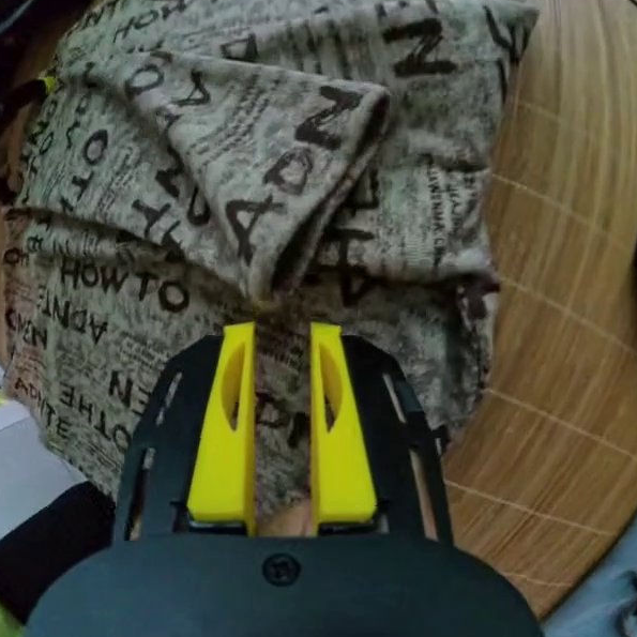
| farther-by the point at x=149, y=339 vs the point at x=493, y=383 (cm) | 7.4 |
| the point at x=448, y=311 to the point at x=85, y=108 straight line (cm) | 44.1 |
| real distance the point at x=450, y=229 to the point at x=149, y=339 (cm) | 27.2 |
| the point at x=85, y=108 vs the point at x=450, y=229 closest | point at x=450, y=229 |
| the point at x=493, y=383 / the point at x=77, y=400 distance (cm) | 48.6 |
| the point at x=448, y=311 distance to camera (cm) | 18.1 |
